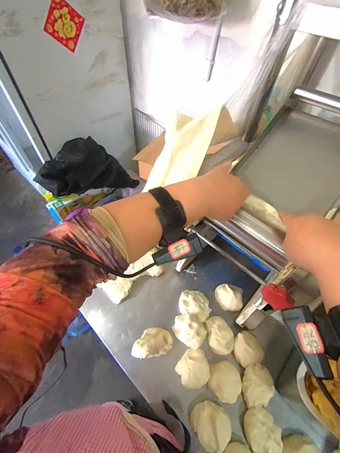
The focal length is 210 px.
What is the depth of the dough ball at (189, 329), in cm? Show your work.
Edge pixels: (189, 314), (189, 347)
Real size ≈ 8.8 cm
Size in the image = 347 - 314 = 33 px
Distance from the camera = focal length × real size / size in the image = 210 × 8.8 / 33 = 56.0 cm
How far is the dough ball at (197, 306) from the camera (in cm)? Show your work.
Edge pixels: (179, 297), (211, 310)
Real size ≈ 9.6 cm
Size in the image = √((211 - 179)² + (310 - 297)²) = 35 px
Distance from the camera = focal length × real size / size in the image = 210 × 9.6 / 35 = 57.6 cm
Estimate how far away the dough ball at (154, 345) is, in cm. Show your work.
Edge pixels: (133, 344), (173, 344)
Real size ≈ 10.0 cm
Size in the image = 173 - 133 = 40 px
Distance from the camera = focal length × real size / size in the image = 210 × 10.0 / 40 = 52.5 cm
